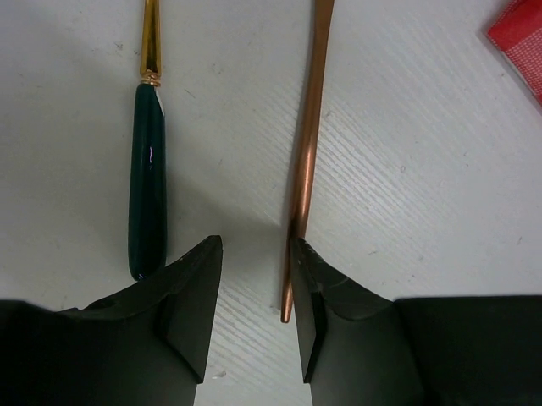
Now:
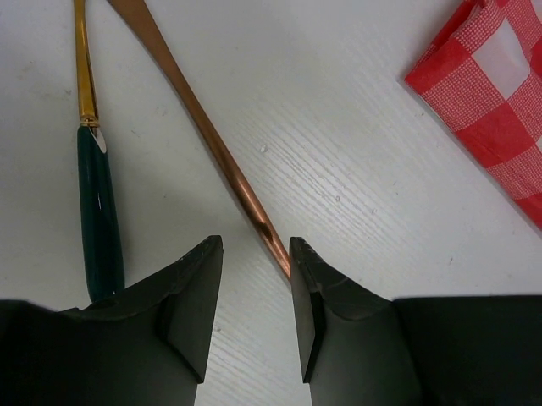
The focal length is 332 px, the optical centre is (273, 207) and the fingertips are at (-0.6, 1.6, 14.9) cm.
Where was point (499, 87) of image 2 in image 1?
out of view
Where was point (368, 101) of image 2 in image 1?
[443, 59]
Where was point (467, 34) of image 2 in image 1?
out of view
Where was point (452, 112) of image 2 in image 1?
[540, 71]
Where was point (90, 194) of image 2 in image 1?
[142, 161]
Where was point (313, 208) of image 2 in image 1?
[376, 179]
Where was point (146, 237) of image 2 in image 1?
[194, 209]
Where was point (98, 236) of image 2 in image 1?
[148, 206]
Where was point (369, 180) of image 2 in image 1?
[438, 149]
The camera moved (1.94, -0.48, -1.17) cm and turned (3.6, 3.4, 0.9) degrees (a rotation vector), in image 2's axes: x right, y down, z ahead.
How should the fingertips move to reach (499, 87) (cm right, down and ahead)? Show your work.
Same point in image 1: out of view, so can't triangulate
Depth by eye: about 16.9 cm
Right of the camera: about 11.7 cm
Down from the camera: about -6.2 cm
Offset = (right, down, depth) - fingertips = (11.7, -6.2, 16.9) - (-0.6, 1.6, 14.9) = (12.3, -7.8, 2.0) cm
Would the fingertips close on that exact spot? no
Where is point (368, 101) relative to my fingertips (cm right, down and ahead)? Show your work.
Same point in image 1: (443, 59)
Lens distortion: small
Without the rotation = (443, 59) rotated by (-3.6, -3.4, -0.9) degrees = (413, 85)
Shift in x = 413 - 368 = 45 px
Pixels from centre = 413 - 273 = 140 px
Depth = (focal length * move right - pixels from centre * move ahead) / shift = (332 * 1.94 - 140 * (-1.17)) / 45 = (644.08 - (-163.8)) / 45 = 807.88 / 45 = 18.0 cm
Right of the camera = (x - centre x) * depth / focal length = (368 - 273) * 18.0 / 332 = 5.2 cm
Down from the camera = (y - centre y) * depth / focal length = (101 - 207) * 18.0 / 332 = -5.7 cm
Offset = (right, down, depth) - fingertips = (5.2, -5.7, 18.0) - (-0.6, 1.6, 14.9) = (5.8, -7.3, 3.1) cm
Would the fingertips close on that exact spot? no
